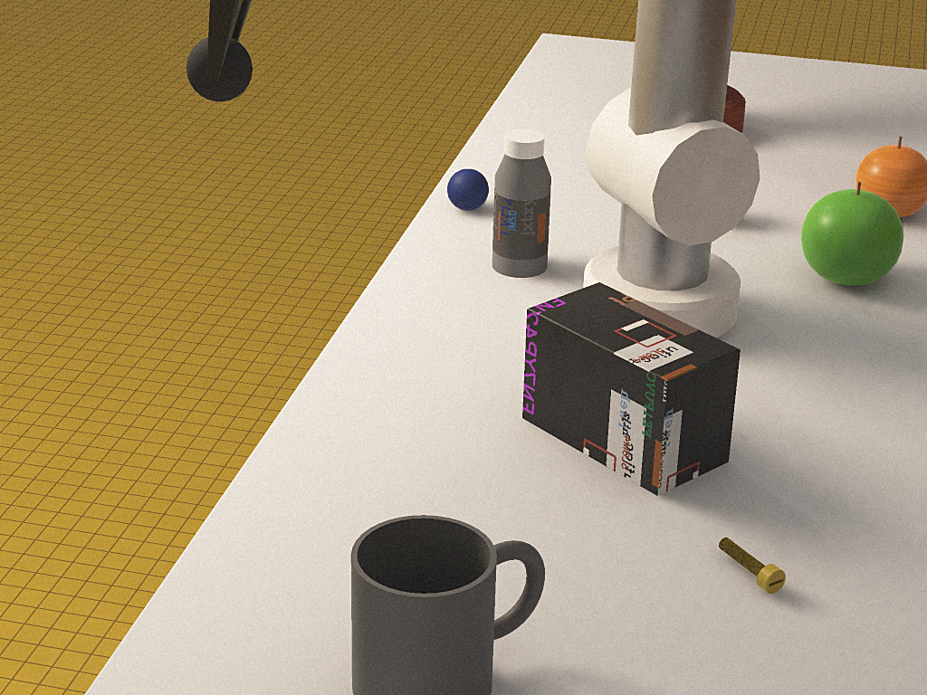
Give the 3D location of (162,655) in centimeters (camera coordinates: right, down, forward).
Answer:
(-15.9, 16.2, 94.1)

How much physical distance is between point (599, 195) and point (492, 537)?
21.10 inches

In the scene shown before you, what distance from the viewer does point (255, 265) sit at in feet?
9.949

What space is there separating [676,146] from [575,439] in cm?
21.6

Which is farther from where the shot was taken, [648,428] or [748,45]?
[748,45]

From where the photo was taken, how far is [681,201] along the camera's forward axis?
1.220 metres

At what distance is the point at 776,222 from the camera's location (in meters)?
1.475

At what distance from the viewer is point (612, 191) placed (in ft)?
4.173

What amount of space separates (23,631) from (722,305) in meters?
1.155

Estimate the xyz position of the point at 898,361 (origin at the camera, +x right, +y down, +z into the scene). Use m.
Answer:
(0.306, 0.010, 1.258)

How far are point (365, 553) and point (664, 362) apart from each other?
26.0cm

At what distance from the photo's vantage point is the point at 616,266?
1.306 m

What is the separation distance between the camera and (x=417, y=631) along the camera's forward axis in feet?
2.834

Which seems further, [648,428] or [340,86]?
[340,86]

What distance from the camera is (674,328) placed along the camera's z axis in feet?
3.656

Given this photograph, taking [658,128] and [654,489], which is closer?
[654,489]

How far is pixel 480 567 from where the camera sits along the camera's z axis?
911 mm
